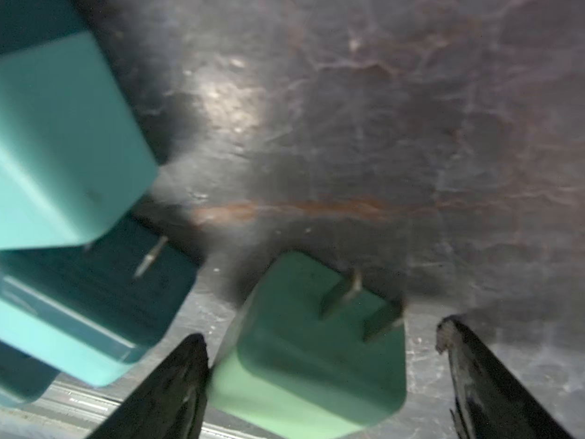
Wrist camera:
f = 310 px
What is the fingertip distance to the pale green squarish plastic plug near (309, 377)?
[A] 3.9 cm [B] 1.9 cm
B

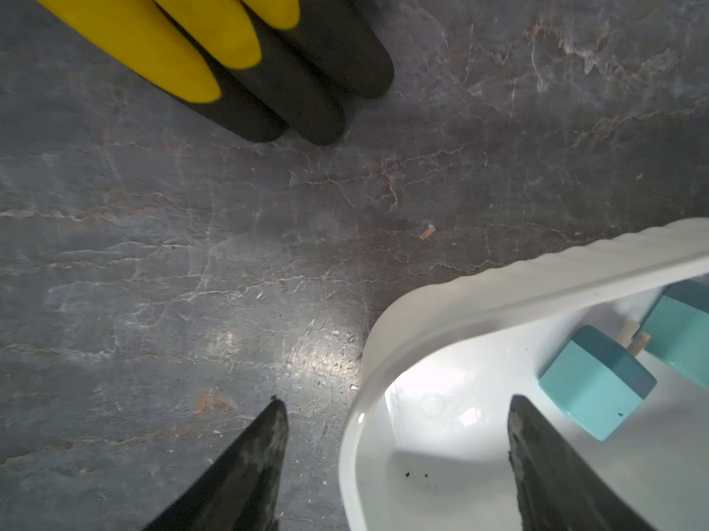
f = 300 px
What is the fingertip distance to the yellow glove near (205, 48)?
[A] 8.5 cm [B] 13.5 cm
B

